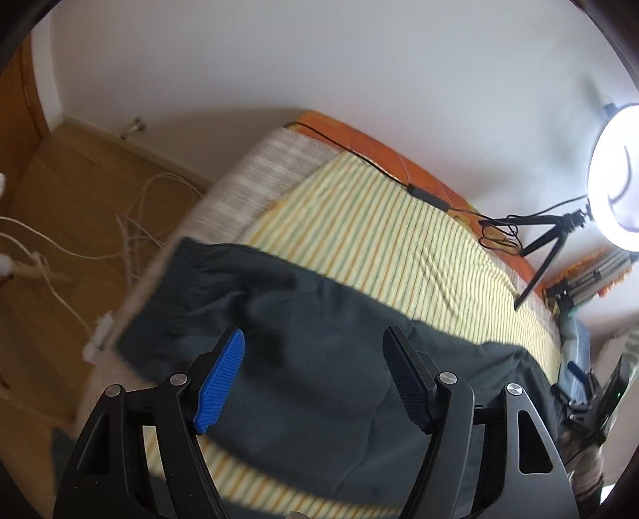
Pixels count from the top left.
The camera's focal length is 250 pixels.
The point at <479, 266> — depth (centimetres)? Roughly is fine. 30
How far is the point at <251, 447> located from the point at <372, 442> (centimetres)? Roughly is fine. 9
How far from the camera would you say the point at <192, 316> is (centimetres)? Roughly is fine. 15
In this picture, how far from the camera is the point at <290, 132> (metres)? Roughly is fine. 0.29
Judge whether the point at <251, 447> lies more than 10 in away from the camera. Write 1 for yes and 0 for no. 0
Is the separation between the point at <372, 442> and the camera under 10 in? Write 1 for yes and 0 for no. 1
